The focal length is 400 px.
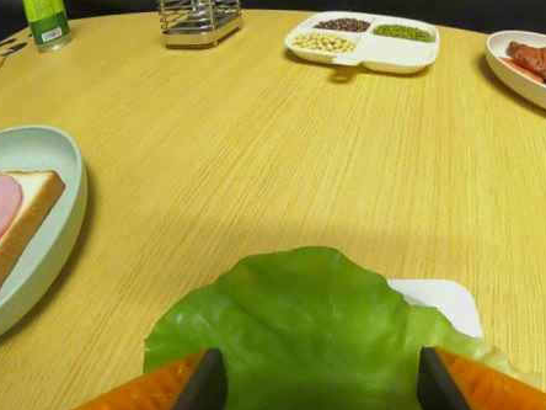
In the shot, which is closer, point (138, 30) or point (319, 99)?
point (319, 99)

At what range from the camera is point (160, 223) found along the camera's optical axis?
0.727 ft

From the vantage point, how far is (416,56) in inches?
13.69

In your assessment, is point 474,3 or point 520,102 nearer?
point 520,102

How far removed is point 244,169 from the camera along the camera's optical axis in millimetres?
255

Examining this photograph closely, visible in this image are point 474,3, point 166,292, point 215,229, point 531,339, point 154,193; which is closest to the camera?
point 531,339

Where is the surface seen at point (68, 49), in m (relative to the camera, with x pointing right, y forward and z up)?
(-0.312, 0.502, 0.257)

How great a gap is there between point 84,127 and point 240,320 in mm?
268

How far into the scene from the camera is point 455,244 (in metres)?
0.188

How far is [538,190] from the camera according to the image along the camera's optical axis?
21.2 cm

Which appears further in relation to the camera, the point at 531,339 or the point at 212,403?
the point at 531,339

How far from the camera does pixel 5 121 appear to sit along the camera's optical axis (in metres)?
0.352

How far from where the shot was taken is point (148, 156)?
0.908 ft

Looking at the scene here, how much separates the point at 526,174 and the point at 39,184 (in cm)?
31.5

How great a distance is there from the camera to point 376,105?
1.011 ft

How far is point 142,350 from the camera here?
160 millimetres

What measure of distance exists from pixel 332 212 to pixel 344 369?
0.110m

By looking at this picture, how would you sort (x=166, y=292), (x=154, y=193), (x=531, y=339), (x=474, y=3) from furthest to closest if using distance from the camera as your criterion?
(x=474, y=3) > (x=154, y=193) > (x=166, y=292) > (x=531, y=339)

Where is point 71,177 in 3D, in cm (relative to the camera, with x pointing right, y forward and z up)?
(-13.4, 24.3, 2.0)

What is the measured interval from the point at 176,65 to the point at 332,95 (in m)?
0.187

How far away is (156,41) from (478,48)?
1.338 feet

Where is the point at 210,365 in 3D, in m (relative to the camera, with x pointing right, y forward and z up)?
(-0.022, 0.124, -0.060)

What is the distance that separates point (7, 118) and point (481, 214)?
0.446 m
